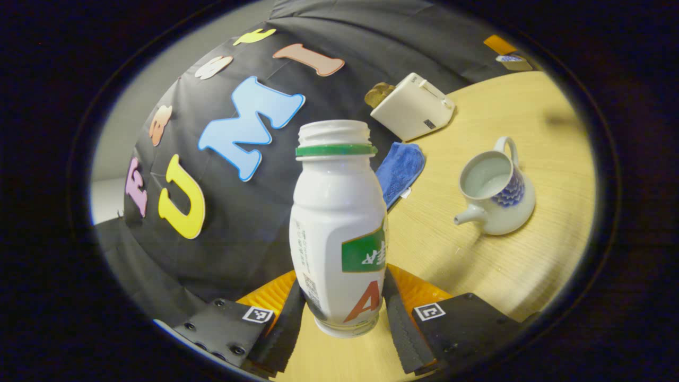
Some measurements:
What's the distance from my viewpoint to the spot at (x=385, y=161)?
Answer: approximately 543 mm
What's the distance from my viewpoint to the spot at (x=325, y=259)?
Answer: approximately 77 mm
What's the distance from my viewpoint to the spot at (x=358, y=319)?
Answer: approximately 91 mm
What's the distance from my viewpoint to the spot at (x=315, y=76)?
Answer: approximately 477 mm
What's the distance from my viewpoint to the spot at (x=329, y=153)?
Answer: approximately 75 mm
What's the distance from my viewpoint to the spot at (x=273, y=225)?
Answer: approximately 556 mm
